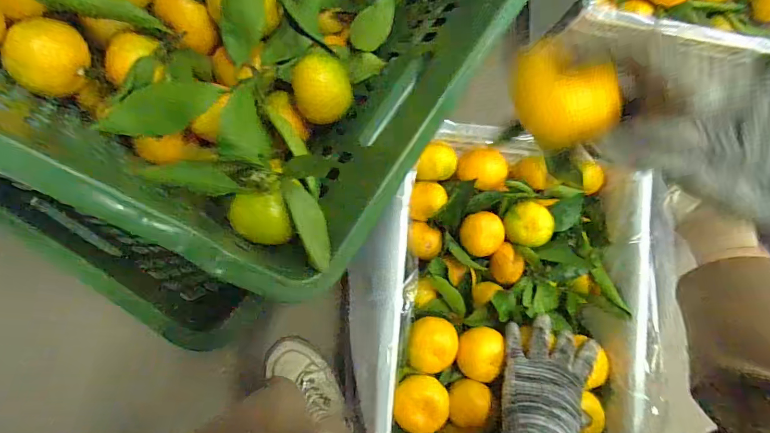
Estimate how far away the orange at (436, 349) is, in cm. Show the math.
Opposite edges: (431, 316), (431, 374)
True size ~ 7.0 cm
Size in pixels = 374 - 316 = 58 px
Focal length ~ 410 px
Distance = focal length * true size / size in pixels = 410 * 7.0 / 58 = 49.5 cm
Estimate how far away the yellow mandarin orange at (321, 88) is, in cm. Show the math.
Opposite edges: (321, 52), (321, 124)
True size ~ 6.5 cm
Size in pixels = 124 - 52 = 72 px
Distance = focal length * true size / size in pixels = 410 * 6.5 / 72 = 37.0 cm
